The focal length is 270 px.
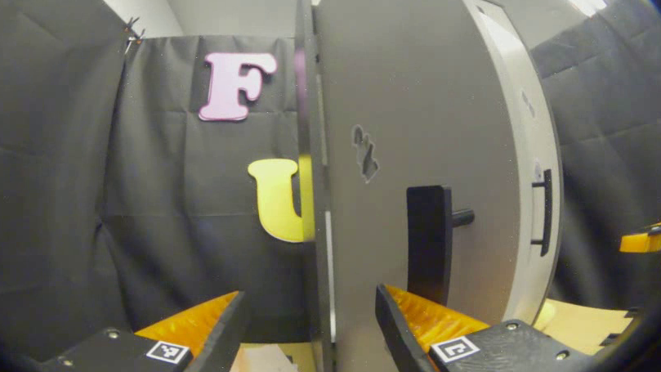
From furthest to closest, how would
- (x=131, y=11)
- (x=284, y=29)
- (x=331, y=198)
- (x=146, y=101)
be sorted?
(x=284, y=29) > (x=131, y=11) > (x=146, y=101) > (x=331, y=198)

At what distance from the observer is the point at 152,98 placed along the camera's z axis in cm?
74.1

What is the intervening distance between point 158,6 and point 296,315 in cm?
245.6

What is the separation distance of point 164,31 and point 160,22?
0.359 ft

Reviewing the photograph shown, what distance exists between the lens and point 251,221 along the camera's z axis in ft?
2.74

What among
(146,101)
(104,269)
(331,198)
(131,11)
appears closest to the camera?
(331,198)

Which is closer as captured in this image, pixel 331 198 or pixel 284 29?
pixel 331 198

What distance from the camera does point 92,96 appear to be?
539 millimetres

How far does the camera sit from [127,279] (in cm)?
61.4

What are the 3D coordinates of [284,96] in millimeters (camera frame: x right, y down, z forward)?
(-175, -393, 951)

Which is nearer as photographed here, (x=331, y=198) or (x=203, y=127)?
(x=331, y=198)

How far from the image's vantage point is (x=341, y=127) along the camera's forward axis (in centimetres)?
31.7

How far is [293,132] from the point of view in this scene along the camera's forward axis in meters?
0.94

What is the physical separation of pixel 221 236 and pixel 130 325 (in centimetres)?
53.2

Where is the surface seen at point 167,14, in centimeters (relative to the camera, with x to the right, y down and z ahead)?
(-135.8, -163.3, 142.5)

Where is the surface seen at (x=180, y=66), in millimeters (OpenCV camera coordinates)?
(-582, -523, 799)

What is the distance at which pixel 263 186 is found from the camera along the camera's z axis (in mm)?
865

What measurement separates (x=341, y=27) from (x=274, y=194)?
0.68 meters

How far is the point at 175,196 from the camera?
0.74 meters

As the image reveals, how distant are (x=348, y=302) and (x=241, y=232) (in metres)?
0.59

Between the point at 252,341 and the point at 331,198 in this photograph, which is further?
the point at 252,341

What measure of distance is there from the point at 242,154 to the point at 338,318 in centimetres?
70.2

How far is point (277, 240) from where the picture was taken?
2.798 ft
